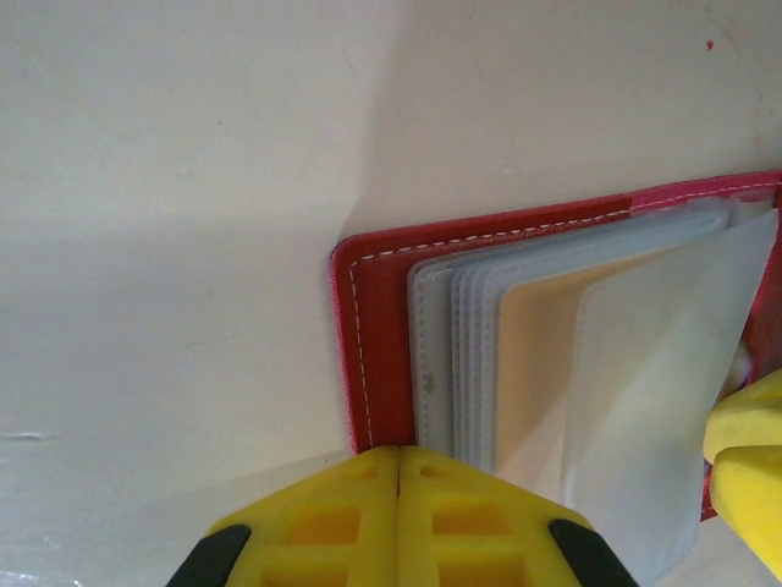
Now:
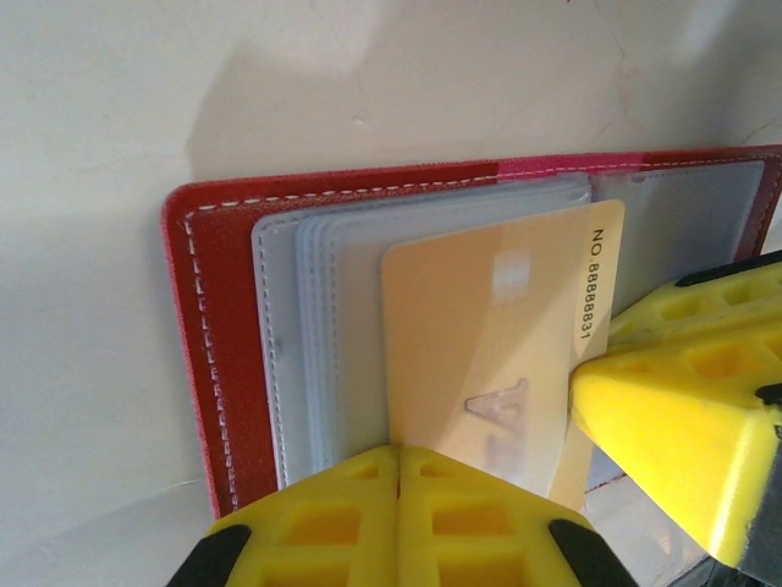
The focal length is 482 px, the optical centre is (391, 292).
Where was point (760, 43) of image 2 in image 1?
out of view
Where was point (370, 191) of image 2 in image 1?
[509, 234]
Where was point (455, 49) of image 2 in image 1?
[598, 101]
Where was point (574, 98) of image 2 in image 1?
[707, 141]
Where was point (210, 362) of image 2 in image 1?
[366, 391]
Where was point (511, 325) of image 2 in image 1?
[637, 363]
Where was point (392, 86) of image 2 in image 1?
[539, 137]
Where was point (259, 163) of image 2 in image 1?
[419, 209]
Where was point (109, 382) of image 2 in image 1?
[277, 400]
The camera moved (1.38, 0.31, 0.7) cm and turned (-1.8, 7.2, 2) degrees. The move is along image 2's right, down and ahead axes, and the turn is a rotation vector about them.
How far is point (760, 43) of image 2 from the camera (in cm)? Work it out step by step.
Same point in image 1: out of view, so can't triangulate
Depth ~ 11.9 cm
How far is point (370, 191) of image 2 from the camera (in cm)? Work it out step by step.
Same point in image 1: (509, 234)
Lens distortion: small
Corrected for the turn = (509, 234) rotated by (1.8, -7.2, -2) degrees = (444, 217)
Parallax in x = 444 - 370 = 74 px
Pixels from centre = 444 - 391 = 53 px
Depth = (focal length * move right - pixels from centre * move ahead) / parallax = (482 * 1.38 - 53 * 0.7) / 74 = (665.16 - 37.1) / 74 = 628.06 / 74 = 8.5 cm
